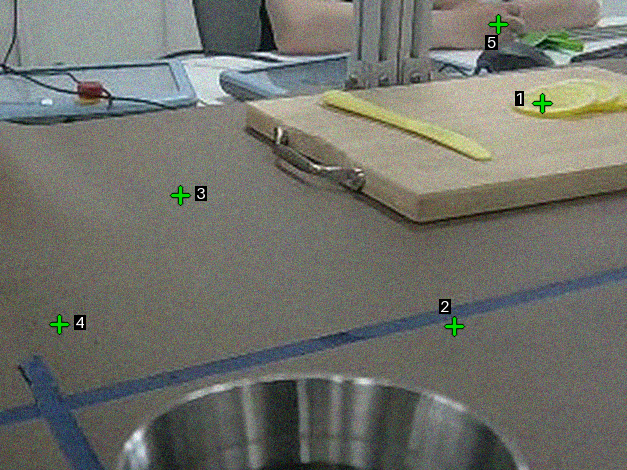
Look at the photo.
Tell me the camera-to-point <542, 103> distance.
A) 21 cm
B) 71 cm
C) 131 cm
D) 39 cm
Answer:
B
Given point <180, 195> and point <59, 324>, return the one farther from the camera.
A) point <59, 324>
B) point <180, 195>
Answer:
B
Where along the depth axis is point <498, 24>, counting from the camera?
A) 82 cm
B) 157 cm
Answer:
B
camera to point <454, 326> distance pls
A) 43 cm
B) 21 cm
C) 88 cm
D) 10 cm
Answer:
A
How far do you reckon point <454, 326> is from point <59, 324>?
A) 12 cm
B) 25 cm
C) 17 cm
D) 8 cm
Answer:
C
